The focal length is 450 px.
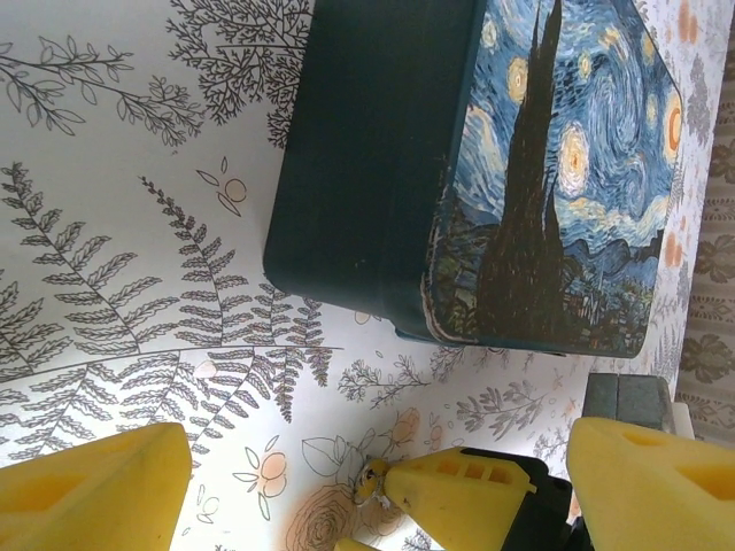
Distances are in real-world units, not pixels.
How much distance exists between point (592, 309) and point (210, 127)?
14.5 centimetres

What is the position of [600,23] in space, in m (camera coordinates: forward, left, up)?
(0.142, -0.073, 0.081)

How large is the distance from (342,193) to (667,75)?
170 millimetres

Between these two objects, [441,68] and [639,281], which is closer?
[441,68]

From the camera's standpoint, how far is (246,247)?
0.148m

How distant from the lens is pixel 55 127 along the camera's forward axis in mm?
109

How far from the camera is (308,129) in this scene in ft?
0.476

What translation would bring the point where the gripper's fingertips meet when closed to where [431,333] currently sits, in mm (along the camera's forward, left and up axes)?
(9, -12, 21)

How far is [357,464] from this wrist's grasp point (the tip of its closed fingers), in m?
0.112

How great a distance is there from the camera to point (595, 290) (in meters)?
0.164

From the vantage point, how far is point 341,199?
0.406 feet

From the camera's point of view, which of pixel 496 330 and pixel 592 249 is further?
pixel 592 249

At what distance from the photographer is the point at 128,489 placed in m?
0.072

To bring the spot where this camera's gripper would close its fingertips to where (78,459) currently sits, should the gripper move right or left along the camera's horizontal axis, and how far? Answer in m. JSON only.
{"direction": "left", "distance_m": 0.051}

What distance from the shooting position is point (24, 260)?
0.108 meters

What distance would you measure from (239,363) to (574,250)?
11.8 centimetres

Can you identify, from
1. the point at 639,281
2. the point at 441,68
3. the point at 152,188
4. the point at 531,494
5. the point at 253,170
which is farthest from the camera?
the point at 639,281

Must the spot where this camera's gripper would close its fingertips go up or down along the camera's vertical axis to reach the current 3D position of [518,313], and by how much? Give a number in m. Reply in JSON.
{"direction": "up", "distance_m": 0.024}

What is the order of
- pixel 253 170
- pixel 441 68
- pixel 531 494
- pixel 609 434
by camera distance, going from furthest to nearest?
1. pixel 531 494
2. pixel 253 170
3. pixel 441 68
4. pixel 609 434

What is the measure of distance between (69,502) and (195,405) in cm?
8.1

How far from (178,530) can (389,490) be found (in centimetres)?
9.7

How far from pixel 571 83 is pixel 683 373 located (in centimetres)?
66.0

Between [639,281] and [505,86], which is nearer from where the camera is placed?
[505,86]

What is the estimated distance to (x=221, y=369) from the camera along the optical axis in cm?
14.6

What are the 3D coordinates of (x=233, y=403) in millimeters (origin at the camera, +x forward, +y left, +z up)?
(150, 46, -43)

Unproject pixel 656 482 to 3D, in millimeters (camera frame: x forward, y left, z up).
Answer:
(66, -43, -31)

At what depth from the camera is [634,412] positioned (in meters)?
0.126
